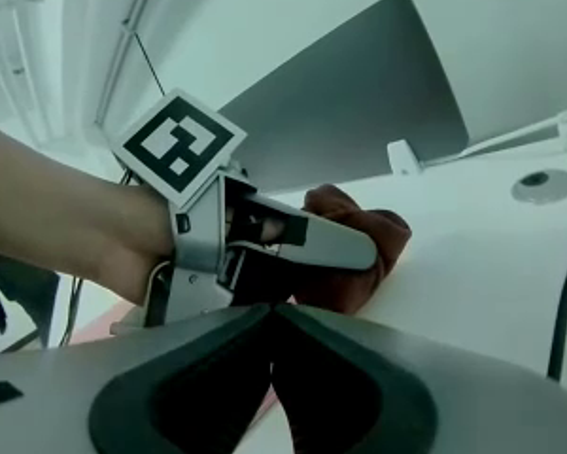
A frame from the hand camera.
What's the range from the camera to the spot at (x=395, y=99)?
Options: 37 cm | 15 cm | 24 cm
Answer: 37 cm
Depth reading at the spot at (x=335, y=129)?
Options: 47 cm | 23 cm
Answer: 47 cm
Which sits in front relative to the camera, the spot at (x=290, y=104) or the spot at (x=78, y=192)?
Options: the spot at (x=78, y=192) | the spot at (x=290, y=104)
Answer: the spot at (x=78, y=192)
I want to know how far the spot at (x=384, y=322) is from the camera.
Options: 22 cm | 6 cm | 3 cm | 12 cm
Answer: 22 cm
